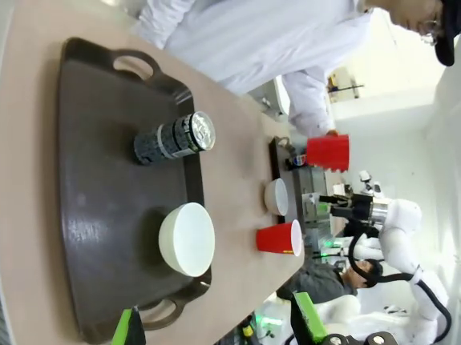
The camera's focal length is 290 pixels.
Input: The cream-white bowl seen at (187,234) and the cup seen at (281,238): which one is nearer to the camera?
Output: The cream-white bowl.
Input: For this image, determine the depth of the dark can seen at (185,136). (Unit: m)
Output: 0.355 m.
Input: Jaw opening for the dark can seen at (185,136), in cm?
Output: 4.7 cm.
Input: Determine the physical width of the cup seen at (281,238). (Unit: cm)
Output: 7.7 cm.
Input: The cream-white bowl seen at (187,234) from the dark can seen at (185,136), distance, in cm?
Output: 14.5 cm.
